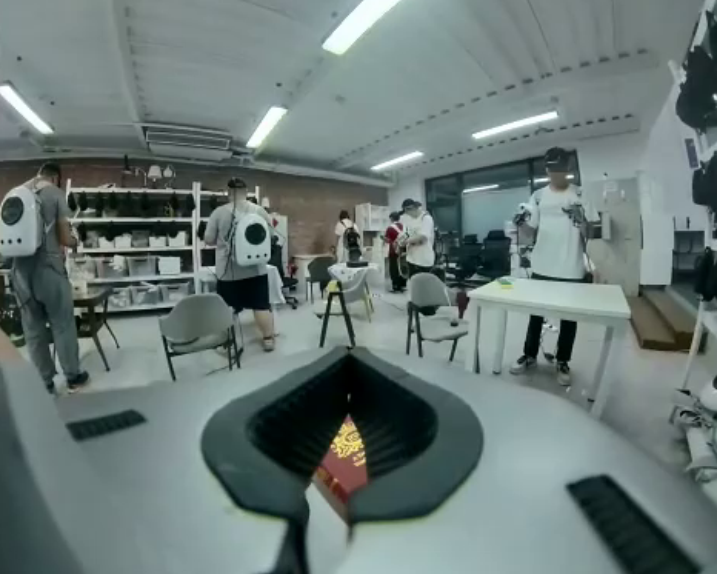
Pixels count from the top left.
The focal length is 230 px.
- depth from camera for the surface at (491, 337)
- around 7.5ft
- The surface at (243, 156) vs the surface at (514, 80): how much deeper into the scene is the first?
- around 5.4ft
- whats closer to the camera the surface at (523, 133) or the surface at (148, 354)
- the surface at (148, 354)
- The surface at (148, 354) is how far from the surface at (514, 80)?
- around 16.1ft
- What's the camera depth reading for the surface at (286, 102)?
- around 7.3ft
